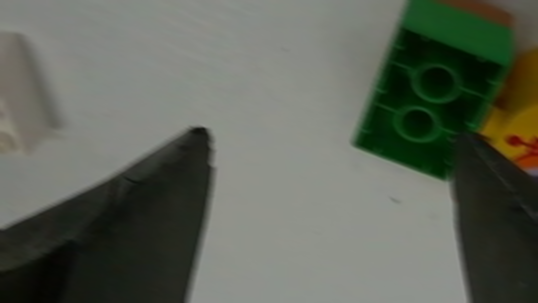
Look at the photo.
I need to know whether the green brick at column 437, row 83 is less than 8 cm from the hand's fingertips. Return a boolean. True
